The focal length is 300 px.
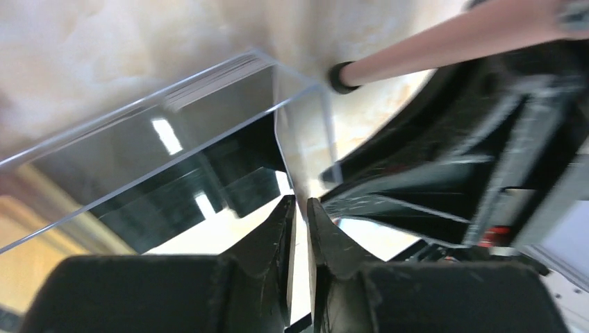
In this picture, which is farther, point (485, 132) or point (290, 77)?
point (290, 77)

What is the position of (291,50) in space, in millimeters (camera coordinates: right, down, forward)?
(-5, -68, 177)

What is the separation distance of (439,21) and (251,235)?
0.729 ft

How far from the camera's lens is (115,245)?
7.20 inches

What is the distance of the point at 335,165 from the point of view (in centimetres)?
17.6

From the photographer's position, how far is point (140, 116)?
152mm

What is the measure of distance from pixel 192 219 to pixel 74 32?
0.124 m

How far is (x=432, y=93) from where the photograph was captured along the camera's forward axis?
0.132 metres

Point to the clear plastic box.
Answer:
(173,139)

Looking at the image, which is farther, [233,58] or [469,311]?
[233,58]

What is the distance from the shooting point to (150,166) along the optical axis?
0.544ft

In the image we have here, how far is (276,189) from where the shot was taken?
0.732 feet

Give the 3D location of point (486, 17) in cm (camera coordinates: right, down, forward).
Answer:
(4.7, -3.7, 7.4)

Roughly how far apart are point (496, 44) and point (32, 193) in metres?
0.199

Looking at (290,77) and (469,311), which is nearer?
(469,311)

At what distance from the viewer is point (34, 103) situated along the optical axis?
0.420ft

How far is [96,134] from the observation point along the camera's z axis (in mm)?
146

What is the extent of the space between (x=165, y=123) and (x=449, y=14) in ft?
0.720
